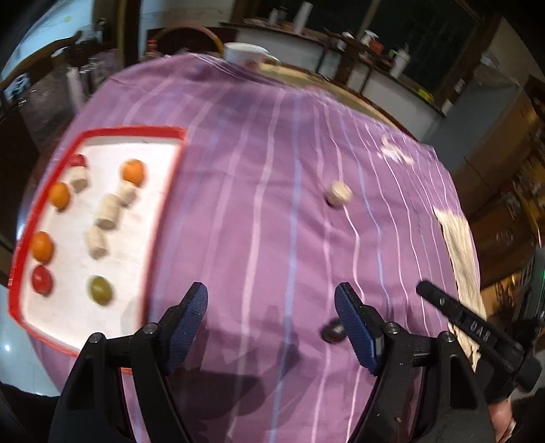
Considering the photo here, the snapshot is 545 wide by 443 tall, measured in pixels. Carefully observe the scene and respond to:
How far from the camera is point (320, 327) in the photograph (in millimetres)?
192

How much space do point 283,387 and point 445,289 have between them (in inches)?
12.69

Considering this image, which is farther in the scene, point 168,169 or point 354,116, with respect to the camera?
point 354,116

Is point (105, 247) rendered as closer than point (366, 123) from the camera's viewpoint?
Yes

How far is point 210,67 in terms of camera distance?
0.354 m

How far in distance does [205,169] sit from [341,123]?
0.353 meters

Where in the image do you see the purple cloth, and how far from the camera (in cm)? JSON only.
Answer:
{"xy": [259, 176], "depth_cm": 27.2}

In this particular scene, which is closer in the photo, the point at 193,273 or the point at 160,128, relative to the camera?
the point at 193,273

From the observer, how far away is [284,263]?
221 millimetres

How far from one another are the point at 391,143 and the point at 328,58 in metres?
1.147

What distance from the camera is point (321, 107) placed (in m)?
0.433

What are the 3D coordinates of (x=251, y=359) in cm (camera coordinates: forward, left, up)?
(16.4, 1.8, -11.7)

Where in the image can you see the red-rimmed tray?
(102, 133)

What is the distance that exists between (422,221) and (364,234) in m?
0.170

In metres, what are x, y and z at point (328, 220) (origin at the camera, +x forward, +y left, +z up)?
(0.267, -0.074, 0.011)

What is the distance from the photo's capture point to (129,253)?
180 mm

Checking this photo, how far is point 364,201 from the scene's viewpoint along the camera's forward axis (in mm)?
306

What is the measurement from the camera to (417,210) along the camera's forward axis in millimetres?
337

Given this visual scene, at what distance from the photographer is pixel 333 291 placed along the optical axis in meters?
0.217
